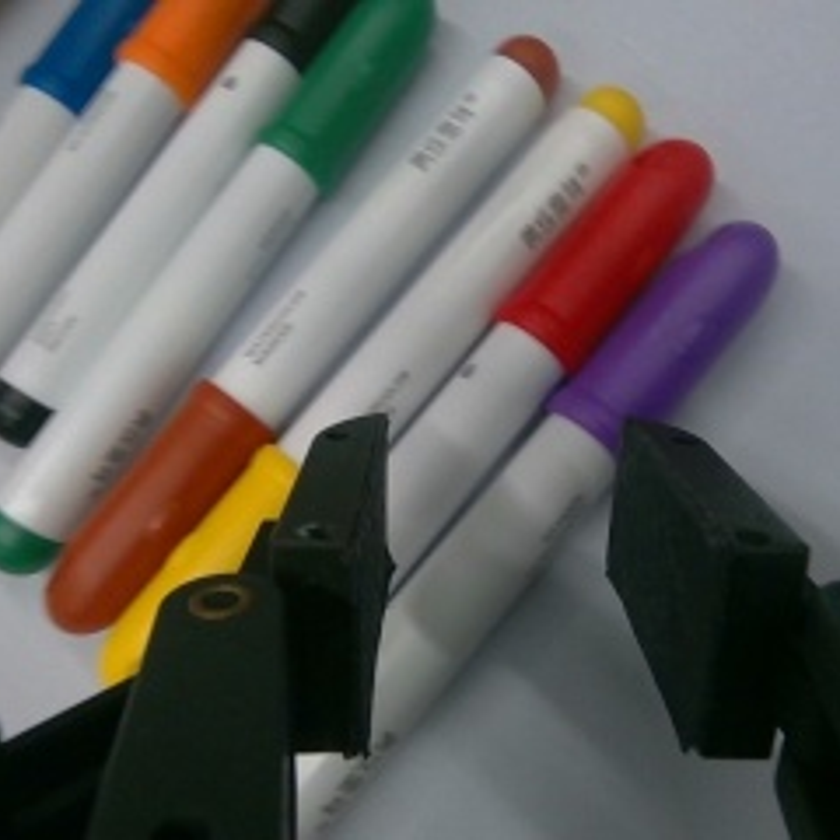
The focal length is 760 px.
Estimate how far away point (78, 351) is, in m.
0.139
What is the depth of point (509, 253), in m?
0.133
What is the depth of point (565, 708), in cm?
12.4
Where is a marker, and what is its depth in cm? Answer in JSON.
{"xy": [176, 47], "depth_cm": 15.5}
